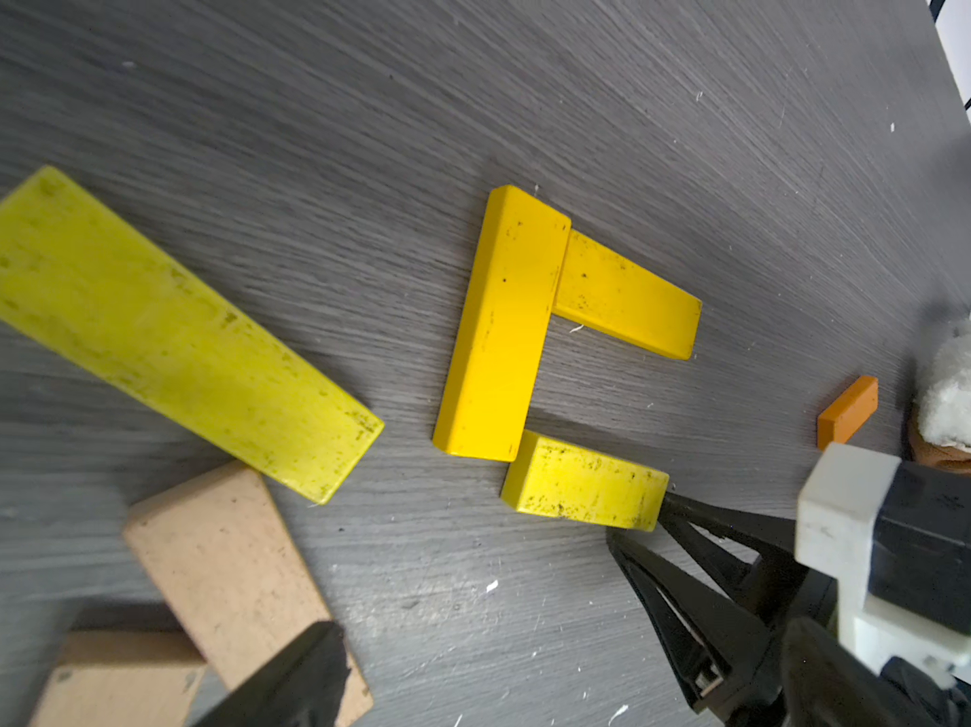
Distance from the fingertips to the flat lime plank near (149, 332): 114 millimetres.
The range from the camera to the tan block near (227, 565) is 122 millimetres.
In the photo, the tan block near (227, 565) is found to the left of the gripper.
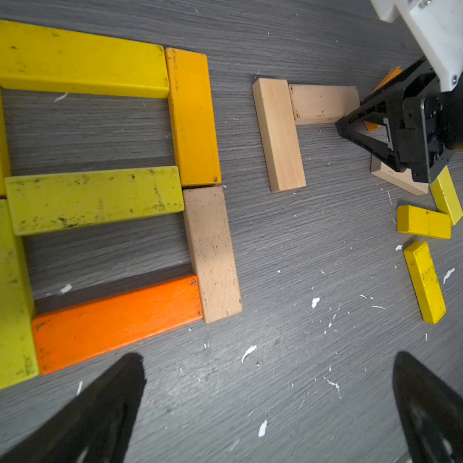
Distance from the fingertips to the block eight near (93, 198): 132 millimetres.
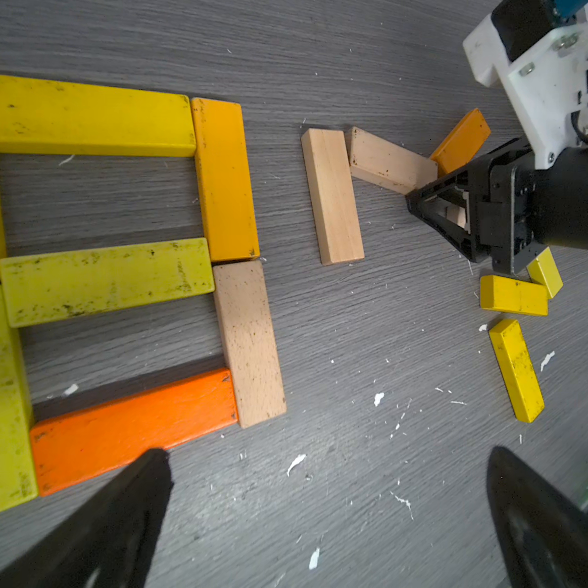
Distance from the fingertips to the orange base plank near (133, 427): 116 millimetres.
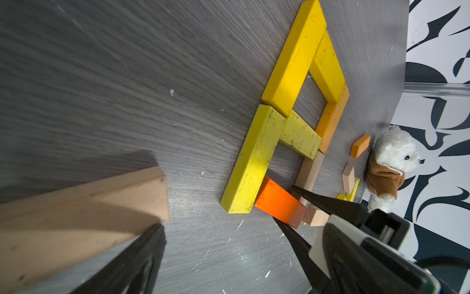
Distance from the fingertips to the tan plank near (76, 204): 77 millimetres.
